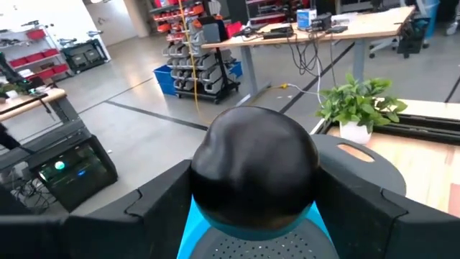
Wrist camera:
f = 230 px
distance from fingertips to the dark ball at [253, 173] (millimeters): 25
